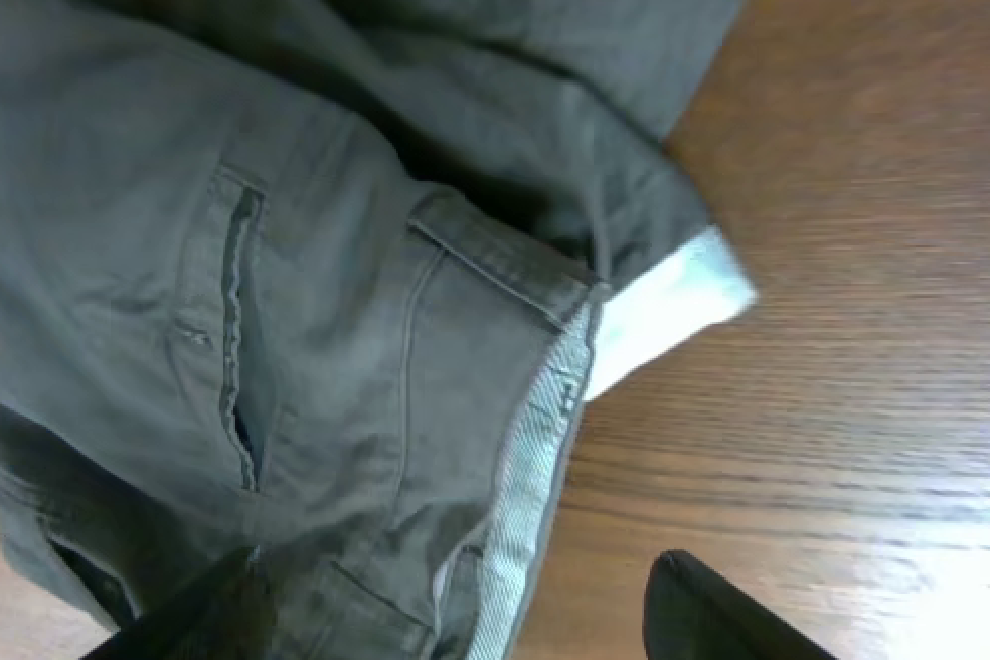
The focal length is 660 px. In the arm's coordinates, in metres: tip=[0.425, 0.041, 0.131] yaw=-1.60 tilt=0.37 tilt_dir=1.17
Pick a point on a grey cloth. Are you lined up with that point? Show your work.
Grey cloth: pixel (324, 192)
Going straight down, the gripper lands at: (577, 373)
Error right in the picture ≈ -0.079 m
Error up in the picture ≈ 0.047 m
Picture right, in the arm's axes = (cos(yaw), sin(yaw)) = (cos(-1.60), sin(-1.60)) = (-0.029, -1.000)
Picture up, in the arm's axes = (-sin(yaw), cos(yaw)) = (1.000, -0.029)
Move = error right * picture right + error up * picture up = -0.079 * (-0.029, -1.000) + 0.047 * (1.000, -0.029) = (0.049, 0.078) m
Goal = tip + move = (0.425, 0.041) + (0.049, 0.078) = (0.474, 0.119) m
Distance to move = sqrt(0.049^2 + 0.078^2) = 0.092 m
Lined up (within 0.02 m)? 0.092 >= 0.02, so no
